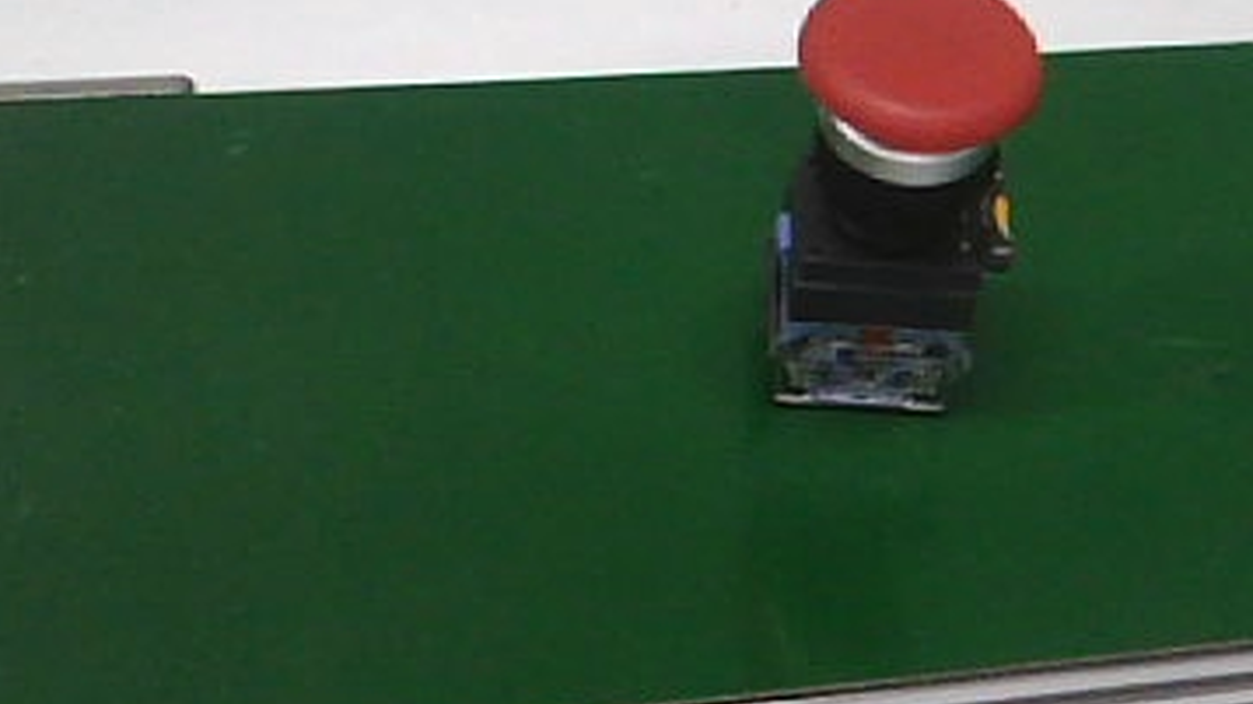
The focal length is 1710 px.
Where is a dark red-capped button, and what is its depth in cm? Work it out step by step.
Location: (918, 57)
Edges: (799, 61), (1037, 61)
Size in pixels = 1037 - 799 = 238 px
Actual size ≈ 3.6 cm
Distance = focal length * actual size / size in pixels = 1710 * 3.6 / 238 = 25.9 cm
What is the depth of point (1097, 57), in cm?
38.3
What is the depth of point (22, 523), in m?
0.290
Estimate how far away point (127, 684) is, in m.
0.274
